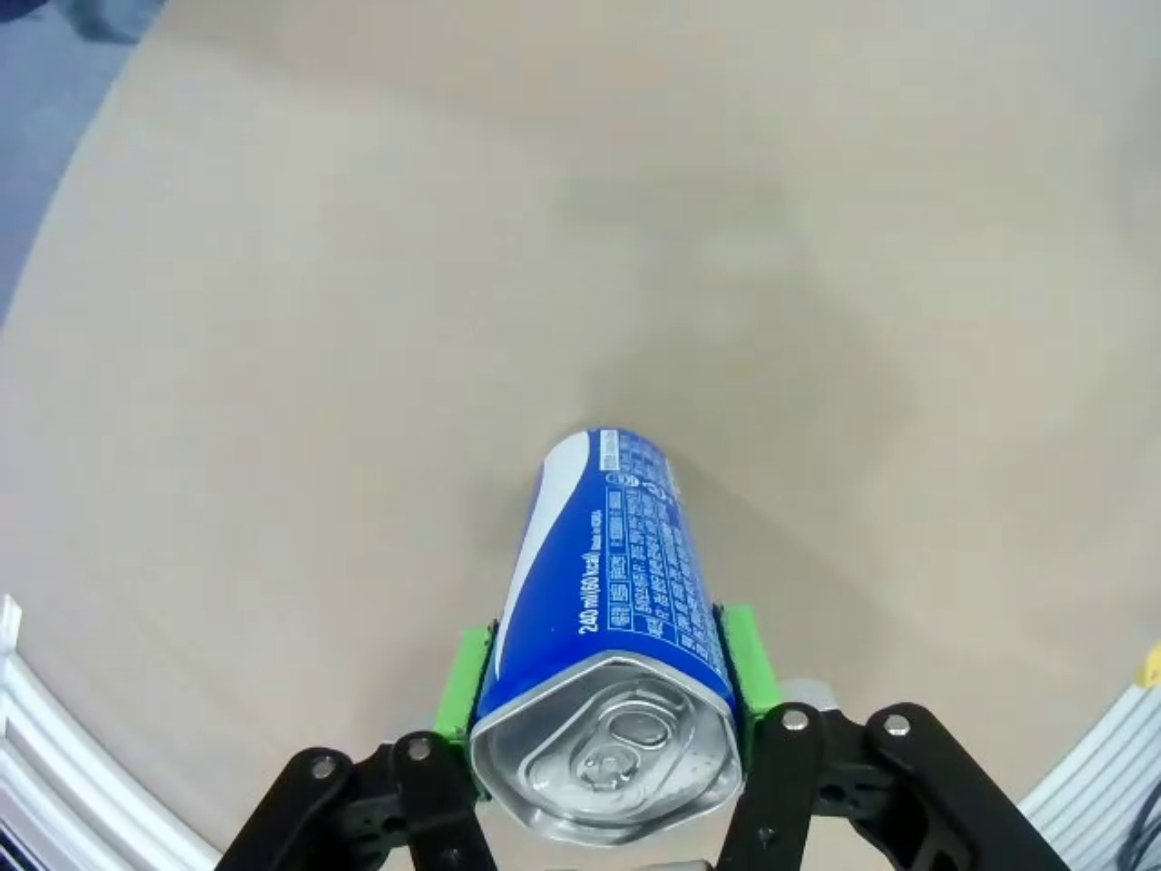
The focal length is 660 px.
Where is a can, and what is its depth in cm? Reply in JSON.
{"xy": [606, 708], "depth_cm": 10.3}
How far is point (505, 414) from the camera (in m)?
0.243
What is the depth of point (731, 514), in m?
0.242
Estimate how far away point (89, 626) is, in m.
0.288
